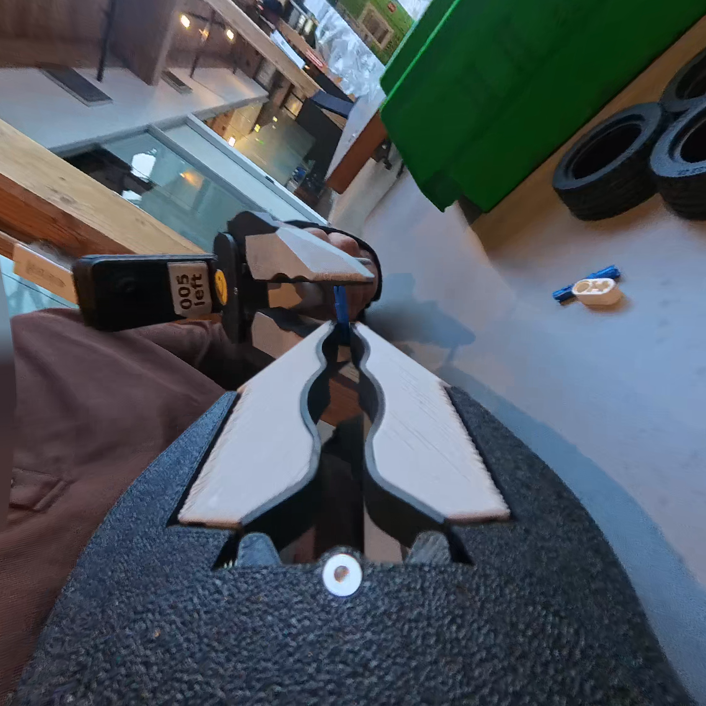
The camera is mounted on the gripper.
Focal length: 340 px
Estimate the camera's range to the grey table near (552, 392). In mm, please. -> 137
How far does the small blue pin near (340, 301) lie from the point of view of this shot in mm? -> 144
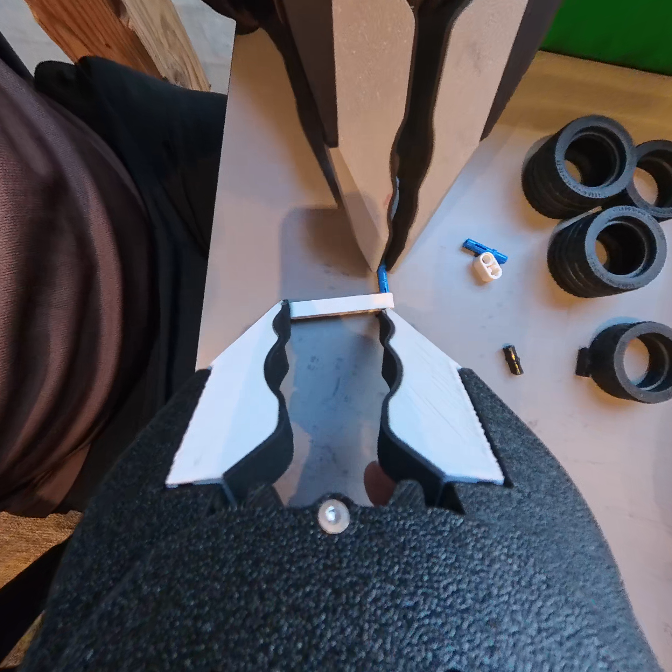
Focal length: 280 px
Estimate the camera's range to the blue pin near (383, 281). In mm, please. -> 151
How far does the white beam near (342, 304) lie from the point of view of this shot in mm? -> 148
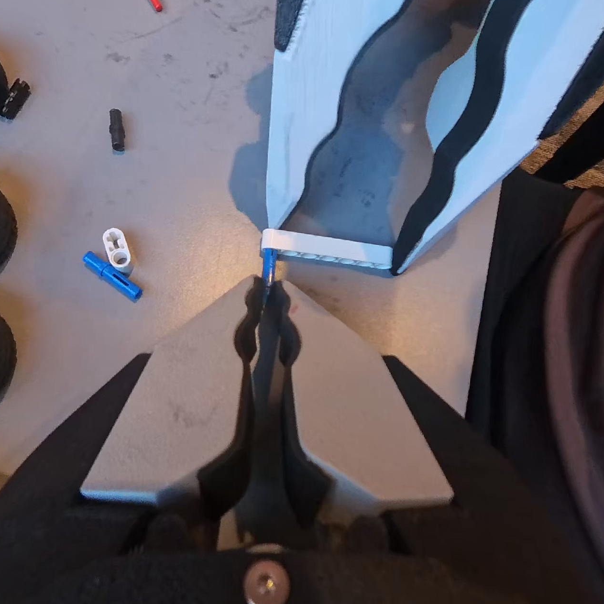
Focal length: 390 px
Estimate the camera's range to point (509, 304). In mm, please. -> 286
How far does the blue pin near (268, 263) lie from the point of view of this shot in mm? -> 152
